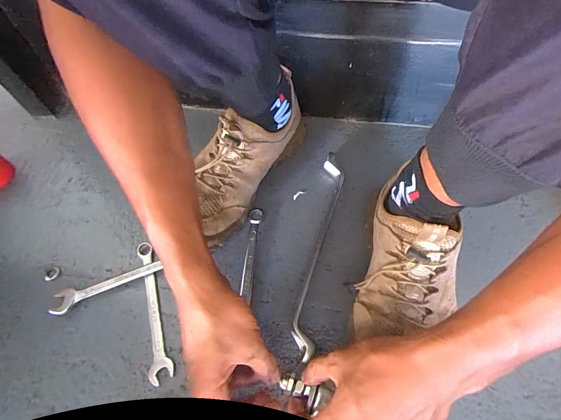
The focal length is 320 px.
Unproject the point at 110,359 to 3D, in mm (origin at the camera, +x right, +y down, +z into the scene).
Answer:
(-198, 174, 368)

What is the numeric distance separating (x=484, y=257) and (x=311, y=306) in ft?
0.810

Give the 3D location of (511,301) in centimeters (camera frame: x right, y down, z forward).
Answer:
(14.8, 5.9, 20.3)

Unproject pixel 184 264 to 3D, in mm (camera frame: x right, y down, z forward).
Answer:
(-84, 48, 275)

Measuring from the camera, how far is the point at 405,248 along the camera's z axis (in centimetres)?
32.5

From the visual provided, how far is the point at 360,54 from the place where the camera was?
44.4 centimetres

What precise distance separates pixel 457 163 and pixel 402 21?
0.897 feet

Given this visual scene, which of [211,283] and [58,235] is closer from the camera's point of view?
[211,283]

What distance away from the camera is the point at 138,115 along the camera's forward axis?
26.7 cm

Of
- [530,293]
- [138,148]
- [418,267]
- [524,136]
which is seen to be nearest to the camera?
[524,136]

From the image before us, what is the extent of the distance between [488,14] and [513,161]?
7.8cm

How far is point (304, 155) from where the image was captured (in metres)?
0.505

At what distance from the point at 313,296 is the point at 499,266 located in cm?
25.7

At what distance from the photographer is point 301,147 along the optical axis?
50.9 cm

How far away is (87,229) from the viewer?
1.495 ft

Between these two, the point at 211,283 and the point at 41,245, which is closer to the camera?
the point at 211,283

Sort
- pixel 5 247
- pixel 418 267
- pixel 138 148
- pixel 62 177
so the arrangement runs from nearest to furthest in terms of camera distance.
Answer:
pixel 138 148 < pixel 418 267 < pixel 5 247 < pixel 62 177

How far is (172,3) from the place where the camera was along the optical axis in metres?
0.172

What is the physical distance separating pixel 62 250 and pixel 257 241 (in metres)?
0.271

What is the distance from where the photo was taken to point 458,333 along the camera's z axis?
0.218m

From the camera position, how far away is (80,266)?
16.63 inches

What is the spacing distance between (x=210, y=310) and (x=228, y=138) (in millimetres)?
217
